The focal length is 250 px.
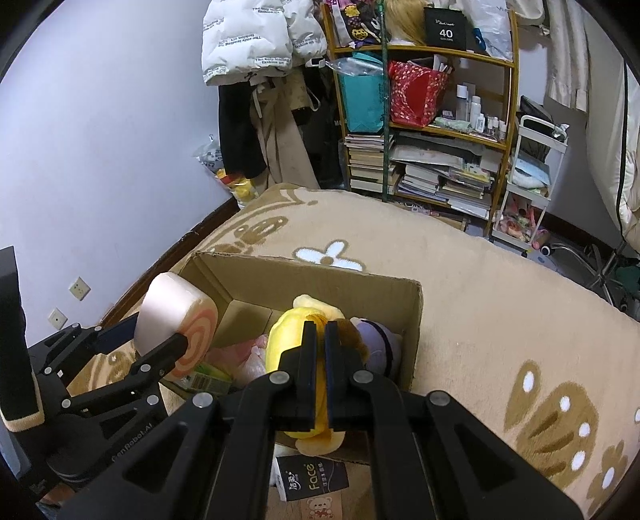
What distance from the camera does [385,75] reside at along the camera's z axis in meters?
0.662

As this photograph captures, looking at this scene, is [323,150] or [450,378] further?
[323,150]

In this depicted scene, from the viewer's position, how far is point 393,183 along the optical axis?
1003mm

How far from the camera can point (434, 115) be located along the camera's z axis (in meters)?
0.747

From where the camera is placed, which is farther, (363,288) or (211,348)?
(211,348)

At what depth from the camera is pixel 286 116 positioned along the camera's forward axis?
0.908 metres

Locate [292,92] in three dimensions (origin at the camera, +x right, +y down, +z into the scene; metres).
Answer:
(-0.114, -0.728, 0.852)

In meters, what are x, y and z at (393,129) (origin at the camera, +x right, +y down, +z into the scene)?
(0.301, -0.550, 0.858)

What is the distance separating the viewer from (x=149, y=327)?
6.26 inches

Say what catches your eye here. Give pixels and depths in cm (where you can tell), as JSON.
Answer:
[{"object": "yellow plush toy", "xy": [286, 339], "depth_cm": 13.6}, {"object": "black tissue pack", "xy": [312, 478]}, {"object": "open cardboard box", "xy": [304, 272], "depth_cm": 23.1}, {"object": "purple plush", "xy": [380, 339], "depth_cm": 21.5}]

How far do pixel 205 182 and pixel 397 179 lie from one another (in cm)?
94.8

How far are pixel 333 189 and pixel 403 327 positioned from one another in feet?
3.481

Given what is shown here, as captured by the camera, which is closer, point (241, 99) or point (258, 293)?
point (258, 293)

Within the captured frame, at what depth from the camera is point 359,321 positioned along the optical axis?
23.3cm

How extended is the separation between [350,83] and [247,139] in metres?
0.482

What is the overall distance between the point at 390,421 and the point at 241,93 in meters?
1.074

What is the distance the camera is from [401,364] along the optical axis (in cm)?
20.6

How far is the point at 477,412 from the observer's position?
198 millimetres
